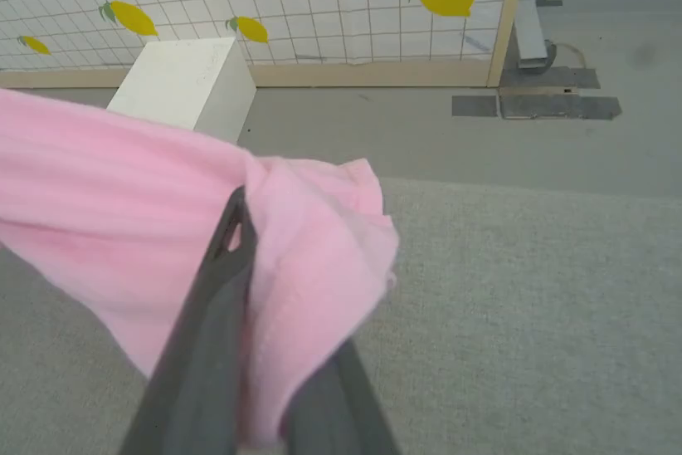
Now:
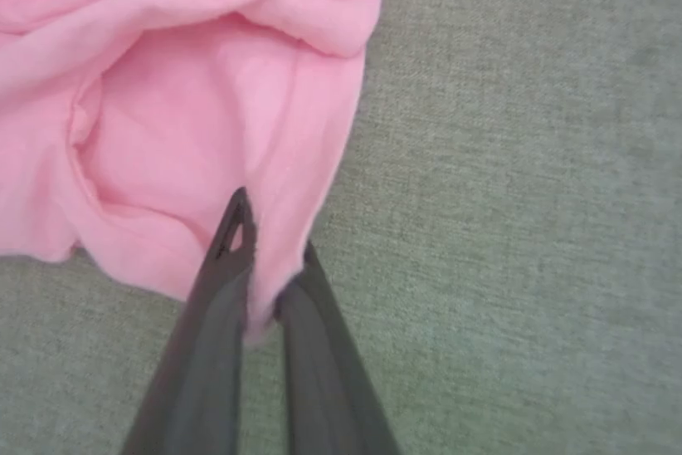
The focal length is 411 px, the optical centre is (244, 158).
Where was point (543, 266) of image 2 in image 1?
out of view
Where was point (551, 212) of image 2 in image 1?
out of view
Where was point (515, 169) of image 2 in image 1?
out of view
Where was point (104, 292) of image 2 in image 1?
out of view
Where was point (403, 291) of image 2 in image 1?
out of view
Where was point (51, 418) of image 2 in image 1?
out of view
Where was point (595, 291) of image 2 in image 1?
out of view
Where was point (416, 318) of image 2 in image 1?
out of view
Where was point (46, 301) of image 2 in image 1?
out of view
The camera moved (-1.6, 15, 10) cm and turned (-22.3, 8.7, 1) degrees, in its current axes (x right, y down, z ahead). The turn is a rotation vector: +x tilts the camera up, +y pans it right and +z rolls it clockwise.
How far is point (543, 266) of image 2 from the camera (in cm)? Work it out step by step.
Same point in image 1: out of view, so can't triangulate
Depth by eye ~ 9.9 cm
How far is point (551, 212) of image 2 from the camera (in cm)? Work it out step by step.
Same point in image 1: out of view, so can't triangulate
Depth by eye ~ 10.2 cm
